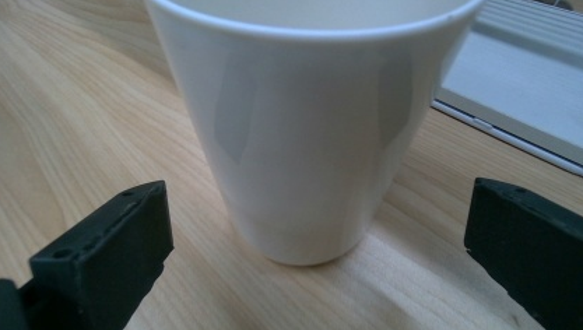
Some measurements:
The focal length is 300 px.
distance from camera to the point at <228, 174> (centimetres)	9.0
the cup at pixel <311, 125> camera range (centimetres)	6.5
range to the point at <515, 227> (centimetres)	7.1
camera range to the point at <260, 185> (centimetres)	8.5
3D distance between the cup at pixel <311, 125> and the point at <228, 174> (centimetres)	3.6
